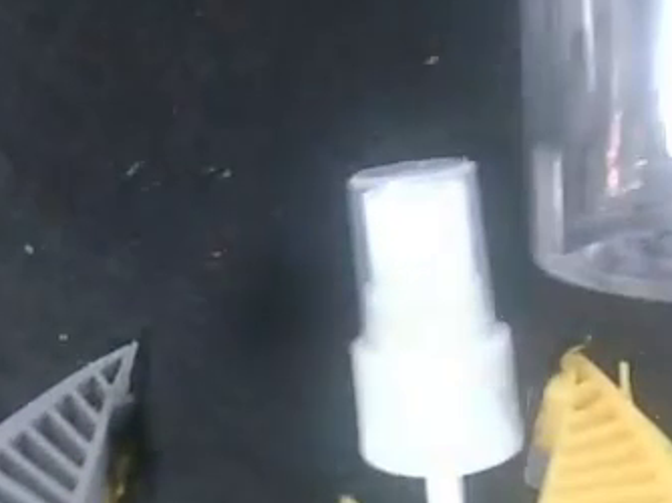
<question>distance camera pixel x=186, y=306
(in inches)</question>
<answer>6</answer>
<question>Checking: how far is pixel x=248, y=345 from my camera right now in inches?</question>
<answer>6</answer>
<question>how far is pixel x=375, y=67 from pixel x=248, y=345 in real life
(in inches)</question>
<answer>2</answer>
